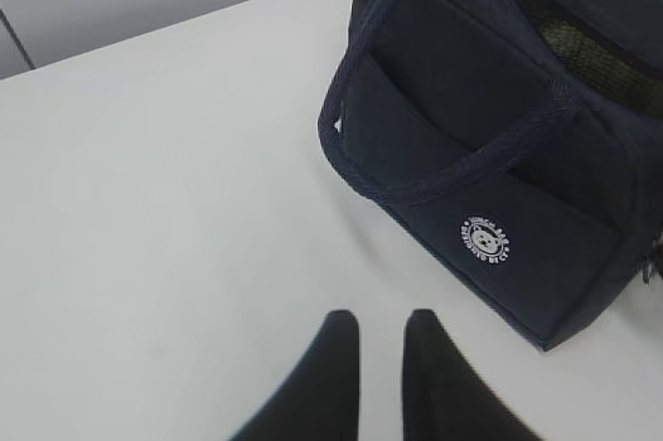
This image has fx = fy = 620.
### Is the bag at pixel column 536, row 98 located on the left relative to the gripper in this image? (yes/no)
no

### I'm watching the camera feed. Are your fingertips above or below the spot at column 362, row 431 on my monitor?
above

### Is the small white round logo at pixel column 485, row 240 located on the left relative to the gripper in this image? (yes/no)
no

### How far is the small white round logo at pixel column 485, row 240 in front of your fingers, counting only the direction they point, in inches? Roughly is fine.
10 inches

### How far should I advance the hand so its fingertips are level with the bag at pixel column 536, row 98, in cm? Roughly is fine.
19 centimeters

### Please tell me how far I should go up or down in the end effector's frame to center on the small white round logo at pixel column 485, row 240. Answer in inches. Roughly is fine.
down: 4 inches

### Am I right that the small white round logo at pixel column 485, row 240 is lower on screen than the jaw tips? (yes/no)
no

